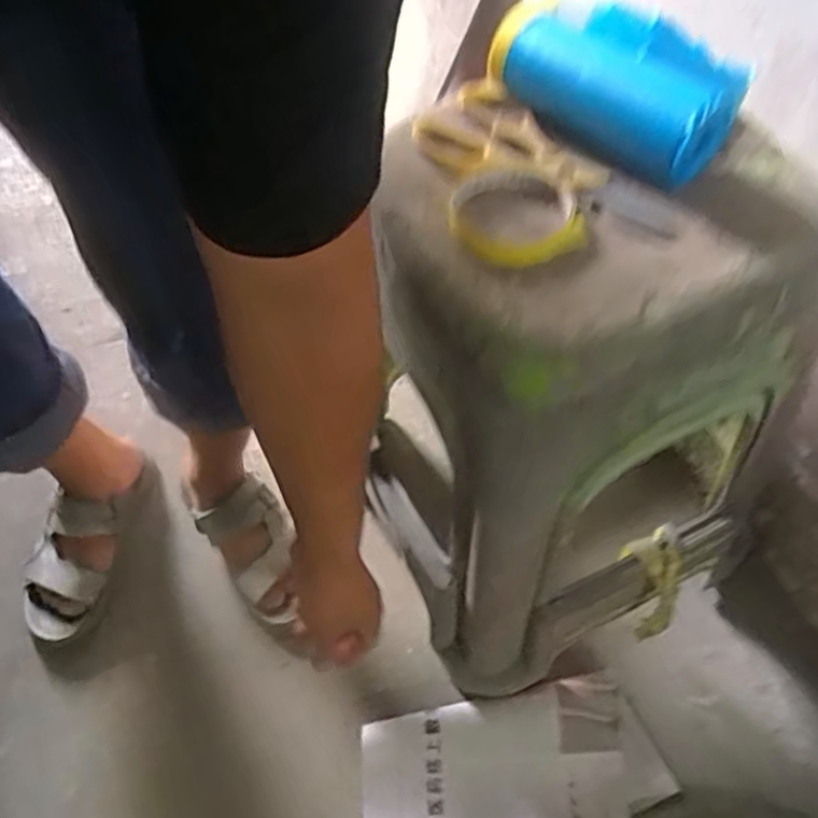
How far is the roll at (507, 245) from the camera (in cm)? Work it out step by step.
Edge pixels: (448, 220), (584, 220)
Physical size across the view ≈ 9.3 cm
Size in the image = 584 - 448 = 136 px
Focal length ≈ 710 px
Depth = focal length * physical size / size in the image = 710 * 9.3 / 136 = 48.6 cm
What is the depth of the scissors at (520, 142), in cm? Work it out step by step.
Edge pixels: (451, 92), (669, 239)
Physical size across the view ≈ 18.7 cm
Size in the image = sqrt((669 - 451)^2 + (239 - 92)^2) = 263 px
Depth = focal length * physical size / size in the image = 710 * 18.7 / 263 = 50.5 cm
